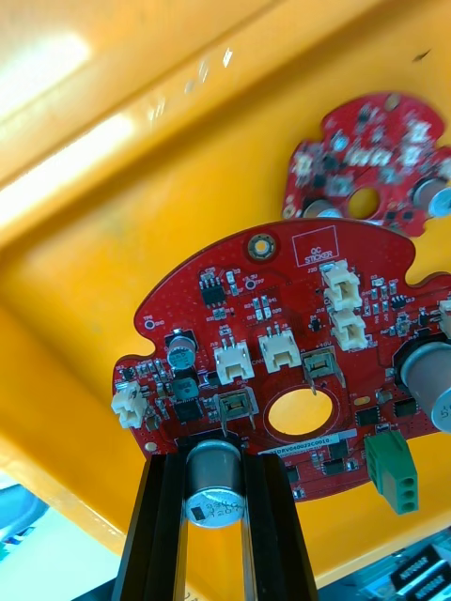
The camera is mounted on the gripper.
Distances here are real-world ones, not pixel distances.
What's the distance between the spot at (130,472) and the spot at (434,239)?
~9.5 inches.

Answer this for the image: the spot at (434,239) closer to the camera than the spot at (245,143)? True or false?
False.

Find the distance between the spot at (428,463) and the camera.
~10.3 inches.

